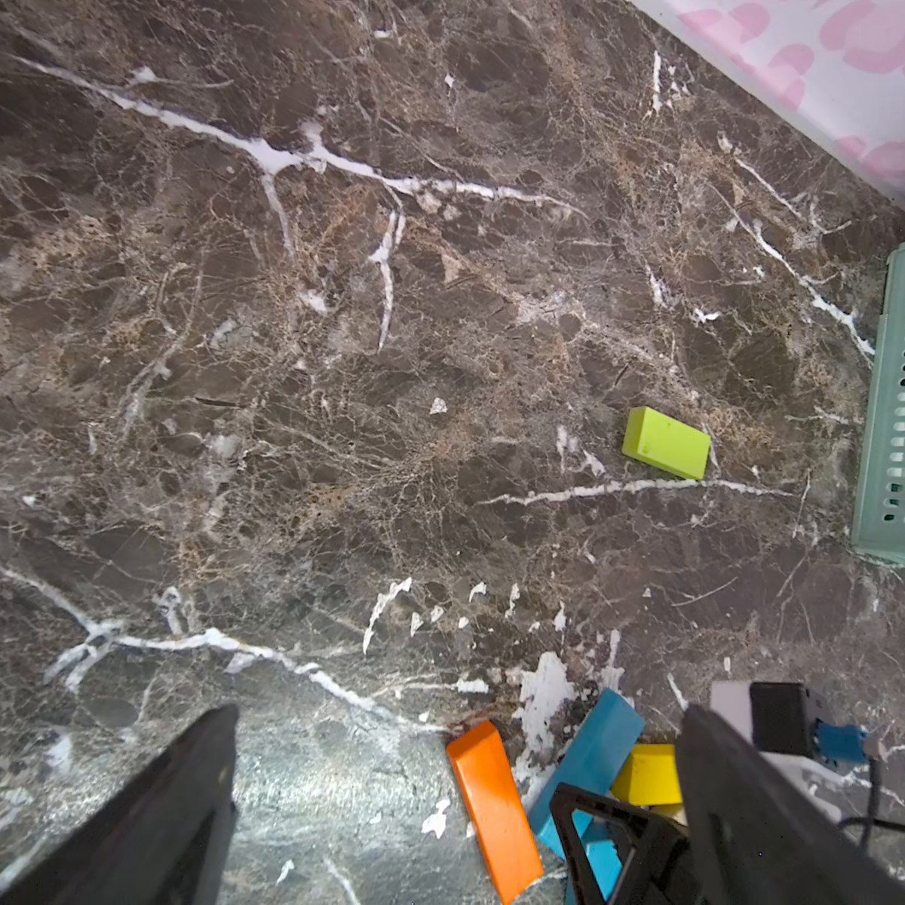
How far left or right of the fingertips is the orange block near (478, 756)? Use m. A rough figure will do. Leave out the unit. Count left as positive. Answer: -0.01
How far to the left or right of where the gripper is pointing is the placed blue block near (608, 733)? Use m. A rough figure will do. Leave out the unit. Use signs: + is left. Answer: -0.09
does the gripper need to shift right to line up with the lime-green block near (664, 444) Answer: Yes
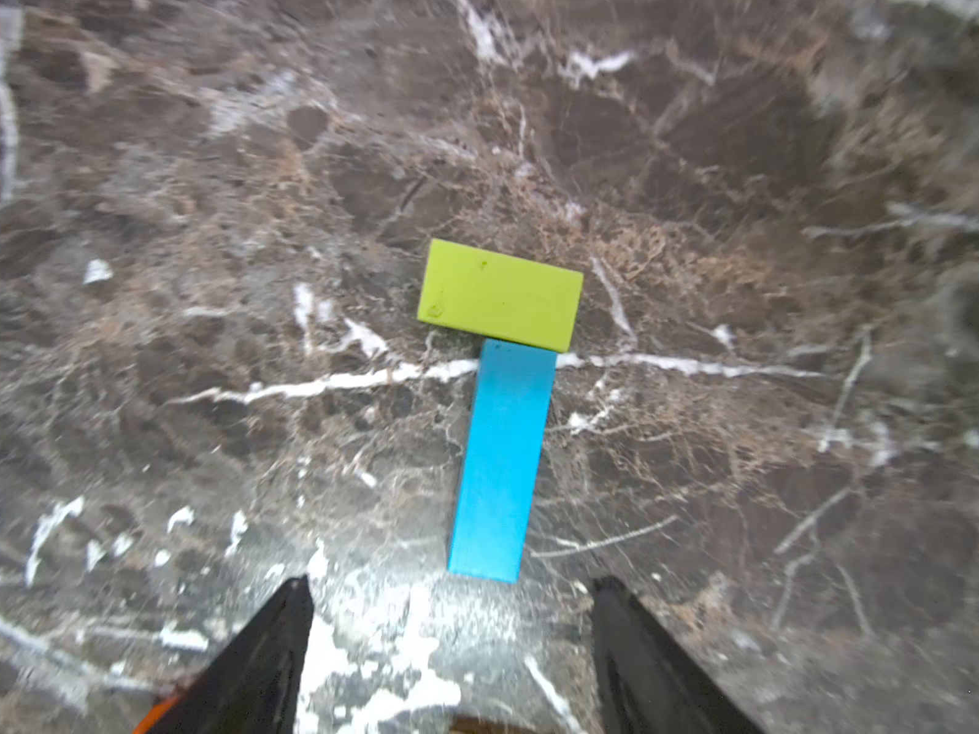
does the gripper need to shift right to line up with the lime-green block near (487, 293) Answer: Yes
